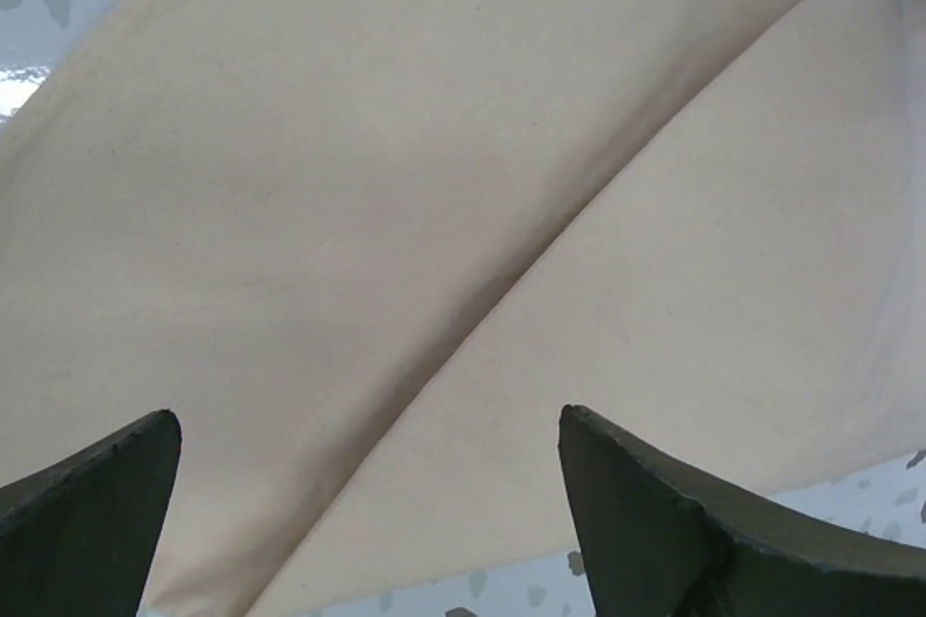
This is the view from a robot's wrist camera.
> Would the gripper have to move left or right to meet the wrap sheet at [253, 214]?
A) right B) left
B
> Along the gripper's axis, how far is the wrap sheet at [253, 214] ahead of the jaws?
A) 26.4 centimetres B) 11.8 centimetres C) 17.7 centimetres D) 39.4 centimetres
B
